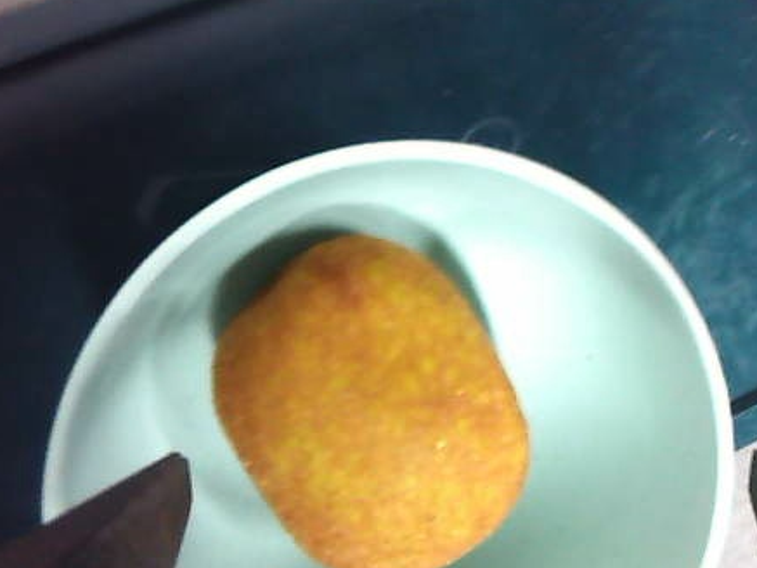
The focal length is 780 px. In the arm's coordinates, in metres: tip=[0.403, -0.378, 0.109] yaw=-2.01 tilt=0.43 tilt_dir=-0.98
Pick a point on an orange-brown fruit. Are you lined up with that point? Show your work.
Orange-brown fruit: pixel (371, 407)
Where the gripper would land: (448, 440)
Error right in the image: about -0.014 m
Error up in the image: about 0.007 m
Image right, in the arm's axes = (cos(yaw), sin(yaw)) = (cos(-2.01), sin(-2.01)) = (-0.425, -0.905)
Image up, in the arm's axes = (-sin(yaw), cos(yaw)) = (0.905, -0.425)
Move = error right * image right + error up * image up = -0.014 * (-0.425, -0.905) + 0.007 * (0.905, -0.425) = (0.012, 0.010) m
Goal = tip + move = (0.403, -0.378) + (0.012, 0.010) = (0.415, -0.368) m
Length of the move = sqrt(0.012^2 + 0.010^2) = 0.016 m
Lined up (within 0.02 m)? 0.016 < 0.02, so yes
